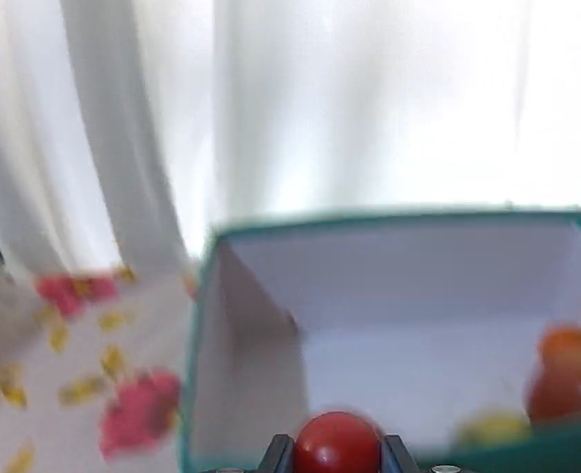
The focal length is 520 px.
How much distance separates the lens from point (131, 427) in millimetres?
348

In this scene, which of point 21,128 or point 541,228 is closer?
point 541,228

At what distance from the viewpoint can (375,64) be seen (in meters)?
0.46

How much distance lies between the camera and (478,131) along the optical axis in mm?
498

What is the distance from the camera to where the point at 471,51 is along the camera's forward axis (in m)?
0.45

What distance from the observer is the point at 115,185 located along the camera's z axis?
0.48m

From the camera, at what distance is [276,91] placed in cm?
45.5

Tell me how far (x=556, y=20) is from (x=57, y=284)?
56.0 centimetres

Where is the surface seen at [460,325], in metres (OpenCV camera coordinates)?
(0.143, 0.073, 0.415)

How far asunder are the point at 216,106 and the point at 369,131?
0.15 meters

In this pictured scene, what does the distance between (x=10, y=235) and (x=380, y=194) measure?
403mm

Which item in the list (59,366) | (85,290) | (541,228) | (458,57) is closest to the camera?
(541,228)

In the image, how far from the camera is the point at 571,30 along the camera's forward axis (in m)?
0.43

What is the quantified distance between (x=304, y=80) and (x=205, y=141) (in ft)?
0.35

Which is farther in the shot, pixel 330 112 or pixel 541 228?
pixel 330 112

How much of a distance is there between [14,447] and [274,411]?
208 mm

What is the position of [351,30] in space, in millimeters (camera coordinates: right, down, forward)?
(51, -186, 435)

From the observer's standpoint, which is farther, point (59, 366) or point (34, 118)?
point (34, 118)

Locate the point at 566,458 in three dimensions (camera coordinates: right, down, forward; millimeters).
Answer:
(130, 100, 202)

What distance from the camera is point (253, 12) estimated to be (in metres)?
0.41

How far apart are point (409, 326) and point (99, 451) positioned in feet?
0.87

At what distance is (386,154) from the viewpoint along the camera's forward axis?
0.51m

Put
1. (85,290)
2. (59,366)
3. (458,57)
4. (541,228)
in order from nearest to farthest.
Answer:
(541,228) < (59,366) < (458,57) < (85,290)
